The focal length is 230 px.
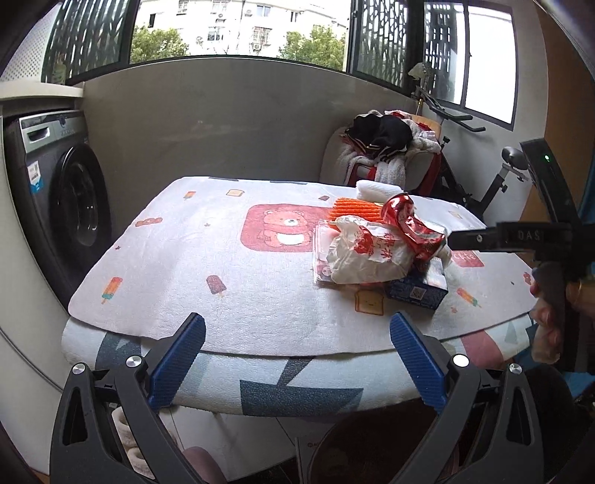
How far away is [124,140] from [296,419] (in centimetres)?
130.3

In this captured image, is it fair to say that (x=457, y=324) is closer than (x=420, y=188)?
Yes

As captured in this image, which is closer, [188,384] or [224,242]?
[188,384]

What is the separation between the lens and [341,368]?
0.681 feet

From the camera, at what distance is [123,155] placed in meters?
0.79

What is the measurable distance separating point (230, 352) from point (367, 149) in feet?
3.92

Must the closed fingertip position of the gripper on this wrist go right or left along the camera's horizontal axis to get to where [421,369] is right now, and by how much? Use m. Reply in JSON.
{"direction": "right", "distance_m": 0.053}

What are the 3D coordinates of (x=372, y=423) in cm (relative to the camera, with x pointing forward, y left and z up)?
(30.0, -13.6, -31.0)

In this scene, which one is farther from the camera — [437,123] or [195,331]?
[437,123]

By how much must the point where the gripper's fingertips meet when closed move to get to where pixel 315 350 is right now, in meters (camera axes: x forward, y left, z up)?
(0.090, -0.020, -0.072)

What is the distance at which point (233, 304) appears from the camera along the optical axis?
0.26 metres

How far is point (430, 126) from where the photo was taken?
3.546ft

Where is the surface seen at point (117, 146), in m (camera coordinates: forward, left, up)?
(0.751, 0.837, 0.474)

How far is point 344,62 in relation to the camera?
123.9 cm

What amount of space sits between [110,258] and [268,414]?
342 mm

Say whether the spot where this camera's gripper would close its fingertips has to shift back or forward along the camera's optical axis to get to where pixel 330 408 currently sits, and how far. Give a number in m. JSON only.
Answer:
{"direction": "forward", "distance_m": 0.046}

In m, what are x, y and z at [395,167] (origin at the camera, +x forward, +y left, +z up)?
(0.981, -0.481, 0.384)

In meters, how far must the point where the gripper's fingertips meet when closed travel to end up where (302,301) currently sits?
0.15

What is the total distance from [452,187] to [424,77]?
1083mm

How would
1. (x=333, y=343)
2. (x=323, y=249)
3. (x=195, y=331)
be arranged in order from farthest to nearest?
(x=323, y=249) → (x=333, y=343) → (x=195, y=331)

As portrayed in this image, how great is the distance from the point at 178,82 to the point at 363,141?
101.5cm

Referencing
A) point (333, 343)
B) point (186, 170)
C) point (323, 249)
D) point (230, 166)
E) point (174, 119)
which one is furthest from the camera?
point (230, 166)

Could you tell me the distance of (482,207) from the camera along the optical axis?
41.91 inches

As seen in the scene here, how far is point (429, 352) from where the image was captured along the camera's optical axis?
7.5 cm

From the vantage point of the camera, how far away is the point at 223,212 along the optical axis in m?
0.45

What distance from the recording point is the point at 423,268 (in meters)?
0.28

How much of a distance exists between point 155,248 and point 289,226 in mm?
245
